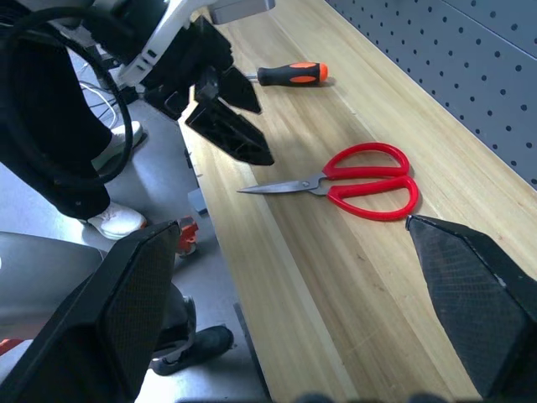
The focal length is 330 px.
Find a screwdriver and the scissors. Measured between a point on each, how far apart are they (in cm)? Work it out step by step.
Screwdriver: pixel (306, 73), depth ≈ 39.9 cm
Scissors: pixel (398, 180), depth ≈ 31.1 cm
Difference across the image ≈ 15.4 cm
Depth difference = 39.9 - 31.1 = 8.8 cm
Straight-line distance = √(difference across the image² + depth difference²) = √(15.4² + 8.8²) = 17.7 cm
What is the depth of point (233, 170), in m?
0.336
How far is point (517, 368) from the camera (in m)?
0.063
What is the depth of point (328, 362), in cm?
23.1
